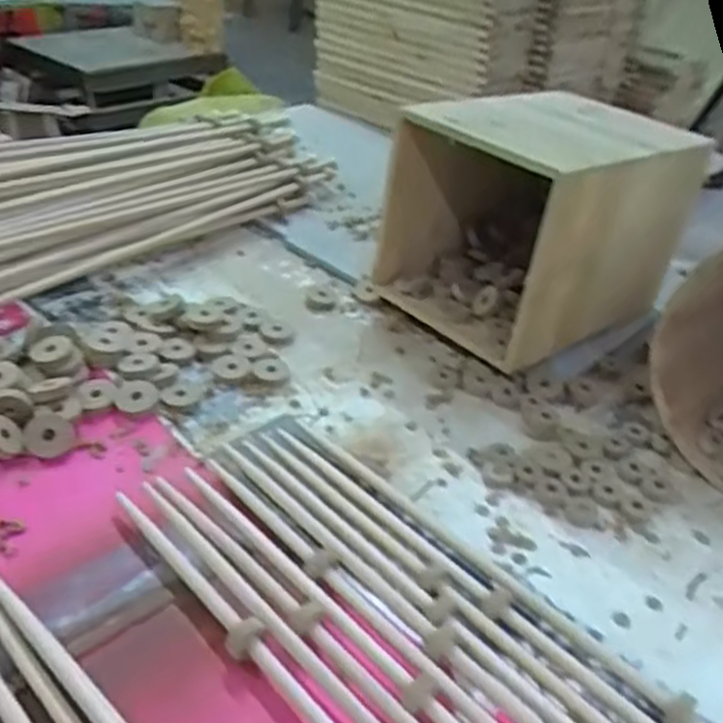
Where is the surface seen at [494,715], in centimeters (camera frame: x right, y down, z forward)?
(7.8, 20.8, 44.6)

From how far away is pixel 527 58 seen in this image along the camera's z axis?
127.5 centimetres

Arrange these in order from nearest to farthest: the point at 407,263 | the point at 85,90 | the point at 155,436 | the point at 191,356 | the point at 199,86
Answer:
the point at 155,436 → the point at 191,356 → the point at 407,263 → the point at 199,86 → the point at 85,90

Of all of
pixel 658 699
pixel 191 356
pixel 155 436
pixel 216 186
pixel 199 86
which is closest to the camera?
pixel 658 699

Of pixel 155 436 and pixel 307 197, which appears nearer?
pixel 155 436

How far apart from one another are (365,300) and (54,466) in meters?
0.371

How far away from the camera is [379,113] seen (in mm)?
1329

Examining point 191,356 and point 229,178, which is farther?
point 229,178

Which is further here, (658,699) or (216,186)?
(216,186)

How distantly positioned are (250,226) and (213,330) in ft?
0.781

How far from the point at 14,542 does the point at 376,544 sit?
0.821ft

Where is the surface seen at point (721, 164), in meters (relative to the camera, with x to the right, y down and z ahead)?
(1.220, -0.669, 2.569)

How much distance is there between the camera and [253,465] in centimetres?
60.4

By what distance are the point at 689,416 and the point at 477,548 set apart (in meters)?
0.234

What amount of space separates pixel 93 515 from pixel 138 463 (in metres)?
0.060

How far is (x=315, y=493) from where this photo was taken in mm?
579

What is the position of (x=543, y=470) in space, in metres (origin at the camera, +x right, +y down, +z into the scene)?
(0.150, 0.089, 0.625)

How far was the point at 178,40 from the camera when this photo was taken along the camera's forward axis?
2.378 m

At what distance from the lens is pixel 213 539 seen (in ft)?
1.755

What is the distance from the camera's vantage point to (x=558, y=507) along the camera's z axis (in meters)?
0.592

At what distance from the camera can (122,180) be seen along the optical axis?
0.887 meters

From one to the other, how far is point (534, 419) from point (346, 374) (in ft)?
0.589

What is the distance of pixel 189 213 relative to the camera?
0.889 m
